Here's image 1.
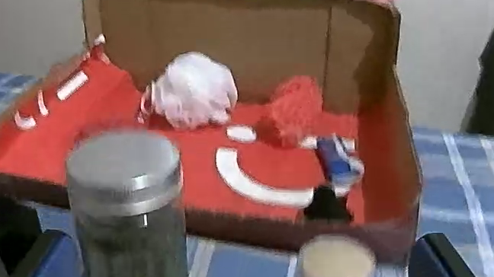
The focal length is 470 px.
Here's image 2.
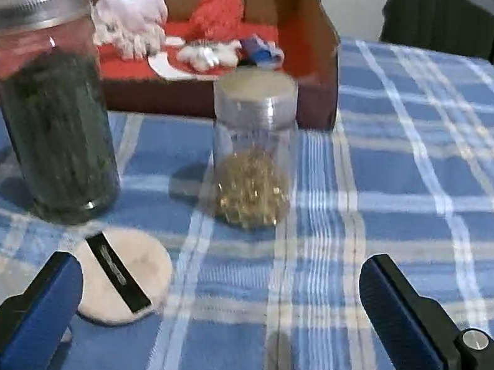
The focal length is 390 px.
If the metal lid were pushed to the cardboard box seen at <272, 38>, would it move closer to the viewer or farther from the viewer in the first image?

Farther.

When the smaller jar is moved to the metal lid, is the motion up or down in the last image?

Up.

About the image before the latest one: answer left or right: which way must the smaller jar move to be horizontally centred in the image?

Left.

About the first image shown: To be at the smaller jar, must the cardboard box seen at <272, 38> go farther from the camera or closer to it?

Closer.

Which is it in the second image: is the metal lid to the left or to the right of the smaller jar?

Left.

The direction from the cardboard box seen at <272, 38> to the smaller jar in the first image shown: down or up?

Down.

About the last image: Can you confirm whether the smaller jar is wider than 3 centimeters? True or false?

True.

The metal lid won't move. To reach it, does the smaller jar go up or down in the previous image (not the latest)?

Up.

